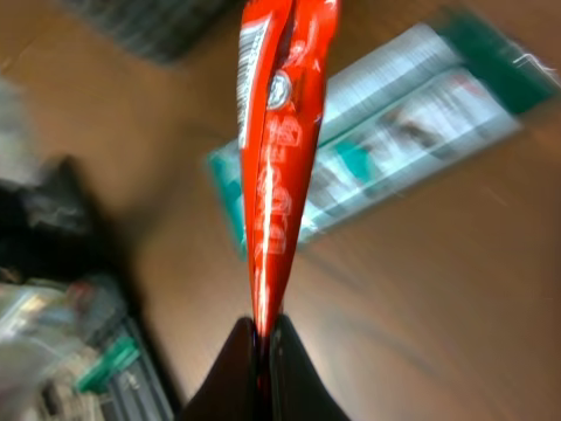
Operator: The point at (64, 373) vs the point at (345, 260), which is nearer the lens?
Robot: the point at (345, 260)
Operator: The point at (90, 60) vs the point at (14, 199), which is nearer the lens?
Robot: the point at (14, 199)
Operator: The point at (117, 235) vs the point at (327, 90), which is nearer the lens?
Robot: the point at (327, 90)
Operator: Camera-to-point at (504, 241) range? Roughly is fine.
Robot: around 30 cm
